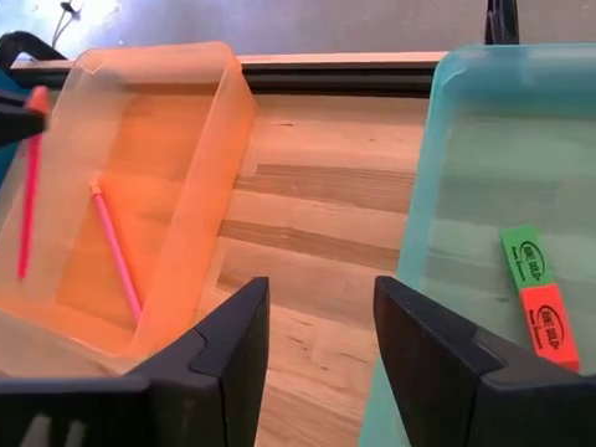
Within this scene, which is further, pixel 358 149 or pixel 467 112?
pixel 358 149

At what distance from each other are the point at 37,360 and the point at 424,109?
0.42 meters

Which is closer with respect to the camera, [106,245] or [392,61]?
[392,61]

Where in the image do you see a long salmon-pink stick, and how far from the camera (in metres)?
[30,196], 0.337 metres

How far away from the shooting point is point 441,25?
4.531ft

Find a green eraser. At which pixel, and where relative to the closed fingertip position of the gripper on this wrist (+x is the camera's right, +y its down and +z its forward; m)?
[524,258], offset (0.134, 0.003, 0.145)

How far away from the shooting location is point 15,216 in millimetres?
358

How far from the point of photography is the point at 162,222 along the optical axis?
37.7 cm

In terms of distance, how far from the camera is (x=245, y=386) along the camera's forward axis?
73 millimetres

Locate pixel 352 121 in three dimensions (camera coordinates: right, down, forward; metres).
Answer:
(0.045, -0.086, 0.339)

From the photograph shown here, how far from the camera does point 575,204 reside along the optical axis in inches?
10.27

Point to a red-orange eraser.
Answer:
(550,325)

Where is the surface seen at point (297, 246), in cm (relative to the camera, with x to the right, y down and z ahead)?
(-0.1, 1.8, 32.1)

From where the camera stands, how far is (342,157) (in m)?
0.33

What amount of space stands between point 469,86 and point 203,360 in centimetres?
27.5

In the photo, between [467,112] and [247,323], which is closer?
[247,323]

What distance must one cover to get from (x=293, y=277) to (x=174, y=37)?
6.265ft

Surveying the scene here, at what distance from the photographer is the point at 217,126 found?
31.8 centimetres

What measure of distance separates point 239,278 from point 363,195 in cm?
12.1

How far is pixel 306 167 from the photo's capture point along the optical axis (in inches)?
13.45
